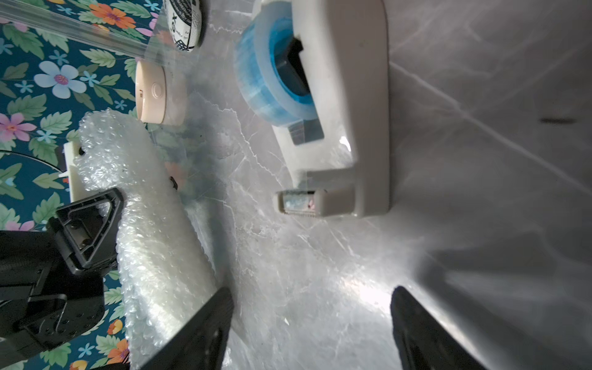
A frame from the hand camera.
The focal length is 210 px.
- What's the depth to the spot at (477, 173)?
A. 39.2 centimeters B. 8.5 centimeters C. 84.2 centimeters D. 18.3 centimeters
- B.
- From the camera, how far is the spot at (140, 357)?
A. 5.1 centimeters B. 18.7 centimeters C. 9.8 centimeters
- B.
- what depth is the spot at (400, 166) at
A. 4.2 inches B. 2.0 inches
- A.
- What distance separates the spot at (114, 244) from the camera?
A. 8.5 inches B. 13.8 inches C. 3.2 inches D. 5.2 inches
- A.
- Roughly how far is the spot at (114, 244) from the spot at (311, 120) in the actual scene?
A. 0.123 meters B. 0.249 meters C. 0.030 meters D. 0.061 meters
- B.
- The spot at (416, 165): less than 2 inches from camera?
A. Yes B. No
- B.
